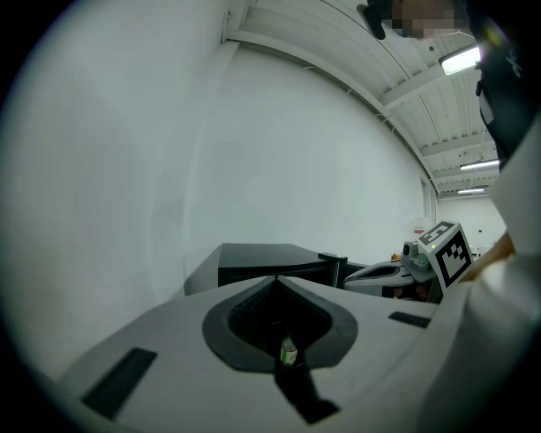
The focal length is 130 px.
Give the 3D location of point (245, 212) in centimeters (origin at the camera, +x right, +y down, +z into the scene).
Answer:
(-14.0, -1.1, 64.8)

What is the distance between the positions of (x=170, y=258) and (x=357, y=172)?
1432 mm

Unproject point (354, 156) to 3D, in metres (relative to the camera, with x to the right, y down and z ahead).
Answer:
(0.737, -0.530, 0.975)

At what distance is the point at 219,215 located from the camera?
0.602 meters

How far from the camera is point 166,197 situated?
1.529 ft

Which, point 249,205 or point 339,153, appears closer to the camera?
point 249,205

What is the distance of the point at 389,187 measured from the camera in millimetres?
1196

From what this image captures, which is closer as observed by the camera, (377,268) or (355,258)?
(377,268)

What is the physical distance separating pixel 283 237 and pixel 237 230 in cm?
26.1

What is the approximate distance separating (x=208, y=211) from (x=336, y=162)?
3.112 feet

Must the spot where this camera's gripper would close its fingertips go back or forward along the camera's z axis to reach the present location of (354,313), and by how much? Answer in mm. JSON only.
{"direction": "back", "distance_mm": 65}

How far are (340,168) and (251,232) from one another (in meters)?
0.818

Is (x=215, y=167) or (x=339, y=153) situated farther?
(x=339, y=153)

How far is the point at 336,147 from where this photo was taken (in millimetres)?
900

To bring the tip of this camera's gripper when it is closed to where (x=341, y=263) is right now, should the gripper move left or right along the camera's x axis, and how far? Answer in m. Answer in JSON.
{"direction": "right", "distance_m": 0.210}

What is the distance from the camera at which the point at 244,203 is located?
25.51 inches

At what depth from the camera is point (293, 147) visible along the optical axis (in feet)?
2.496

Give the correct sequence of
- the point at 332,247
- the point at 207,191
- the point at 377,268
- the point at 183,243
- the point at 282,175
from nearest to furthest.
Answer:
the point at 377,268 < the point at 183,243 < the point at 207,191 < the point at 282,175 < the point at 332,247

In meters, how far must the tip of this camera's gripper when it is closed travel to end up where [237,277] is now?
0.223

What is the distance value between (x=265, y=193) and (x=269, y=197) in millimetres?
33

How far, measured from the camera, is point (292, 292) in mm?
79

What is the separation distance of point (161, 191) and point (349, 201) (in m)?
1.189

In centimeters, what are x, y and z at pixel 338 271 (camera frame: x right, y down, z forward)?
(20.9, 18.2, 35.9)

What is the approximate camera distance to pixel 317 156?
0.823 meters

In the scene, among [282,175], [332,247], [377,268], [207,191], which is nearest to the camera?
[377,268]

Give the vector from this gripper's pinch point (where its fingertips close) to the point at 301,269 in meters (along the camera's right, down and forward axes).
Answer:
(0.075, 0.106, 0.240)

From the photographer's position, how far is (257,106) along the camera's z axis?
68.7 cm
